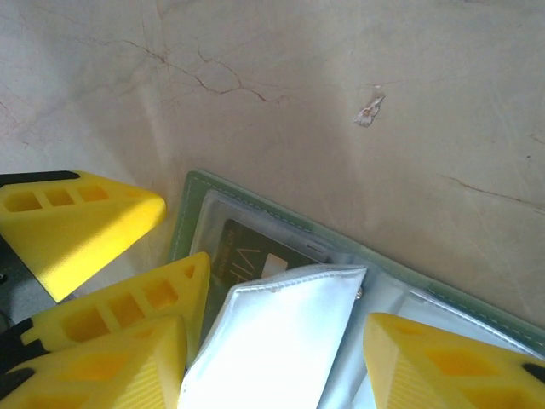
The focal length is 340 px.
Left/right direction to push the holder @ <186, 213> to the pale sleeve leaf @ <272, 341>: right.
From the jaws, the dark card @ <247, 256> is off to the left as seen in the photo.
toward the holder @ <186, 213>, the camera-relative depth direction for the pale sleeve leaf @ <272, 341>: farther
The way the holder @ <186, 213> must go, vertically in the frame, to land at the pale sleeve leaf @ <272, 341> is down.
